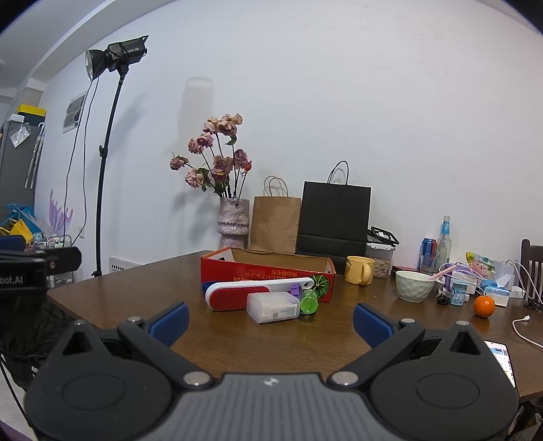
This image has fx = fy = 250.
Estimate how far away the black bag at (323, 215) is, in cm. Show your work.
True size: about 25.2 cm
Opposite edges: (300, 213), (368, 219)
Size in pixels = sqrt((368 - 300)^2 + (219 - 213)^2) = 68 px
Distance from the camera = focal length * true size / size in pixels = 250 * 25.2 / 68 = 92.6 cm
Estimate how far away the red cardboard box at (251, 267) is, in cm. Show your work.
True size: about 32.7 cm
Opposite edges: (201, 260), (334, 281)
Size in pixels = sqrt((334 - 201)^2 + (281 - 260)^2) = 135 px
Distance from the camera = focal length * true size / size in pixels = 250 * 32.7 / 135 = 60.6 cm
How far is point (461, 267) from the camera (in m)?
0.691
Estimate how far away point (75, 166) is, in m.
1.483
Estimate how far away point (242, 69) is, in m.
1.044
